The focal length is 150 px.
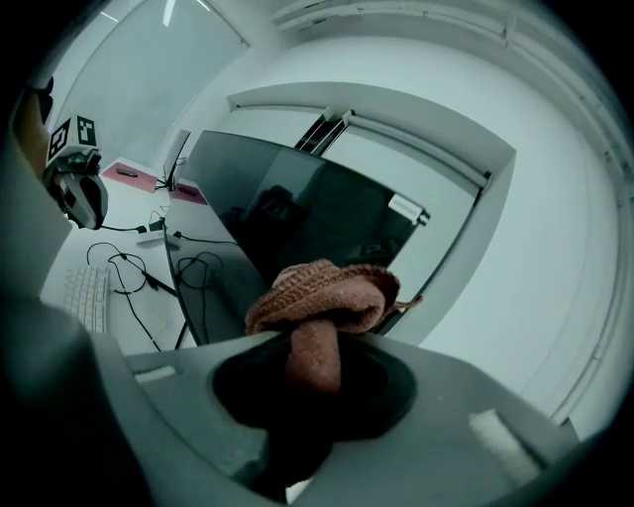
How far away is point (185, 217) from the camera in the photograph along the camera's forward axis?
0.715m

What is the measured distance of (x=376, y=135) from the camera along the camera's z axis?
1.910ft

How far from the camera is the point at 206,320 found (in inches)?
13.88

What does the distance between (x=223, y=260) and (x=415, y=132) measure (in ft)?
3.438

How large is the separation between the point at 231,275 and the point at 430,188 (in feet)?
2.927

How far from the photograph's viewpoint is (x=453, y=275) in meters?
0.343

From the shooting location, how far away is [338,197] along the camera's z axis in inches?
4.63

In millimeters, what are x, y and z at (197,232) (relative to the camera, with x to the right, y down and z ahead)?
(-653, -110, 679)

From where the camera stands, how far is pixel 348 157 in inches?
24.62

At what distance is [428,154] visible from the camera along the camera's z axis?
492mm

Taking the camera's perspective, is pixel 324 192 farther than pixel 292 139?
No

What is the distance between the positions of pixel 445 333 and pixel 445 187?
0.535 meters

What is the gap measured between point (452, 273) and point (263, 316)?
1.666 feet

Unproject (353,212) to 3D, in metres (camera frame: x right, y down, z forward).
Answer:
(0.027, -0.031, 0.112)

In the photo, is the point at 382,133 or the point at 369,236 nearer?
the point at 369,236

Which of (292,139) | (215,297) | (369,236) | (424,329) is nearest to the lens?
(369,236)

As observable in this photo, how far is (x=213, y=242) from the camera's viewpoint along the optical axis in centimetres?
69.0
